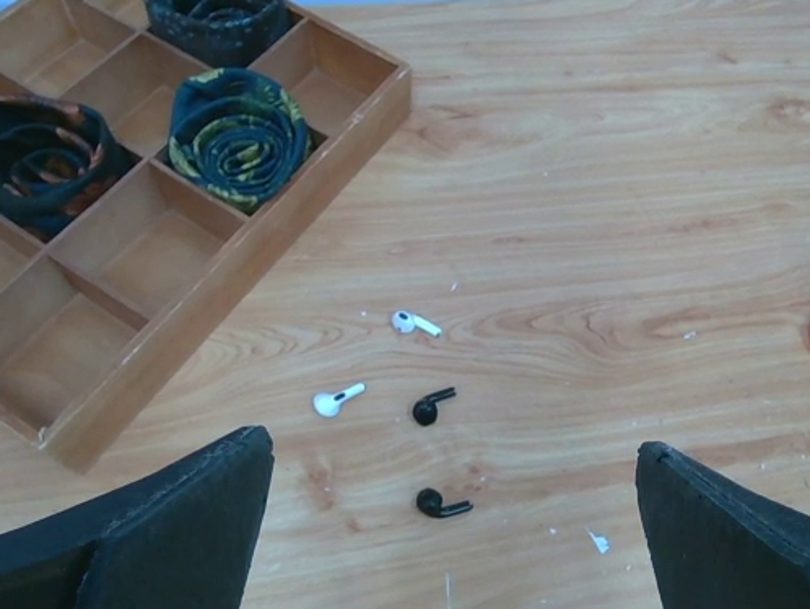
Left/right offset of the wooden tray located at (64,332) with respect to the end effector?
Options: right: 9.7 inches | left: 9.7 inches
left: 9.7 inches
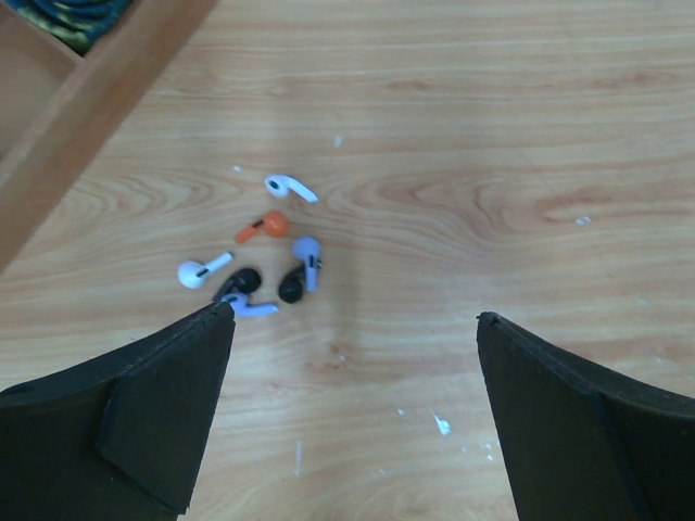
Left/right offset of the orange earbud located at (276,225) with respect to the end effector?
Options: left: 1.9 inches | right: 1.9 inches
left: 1.9 inches
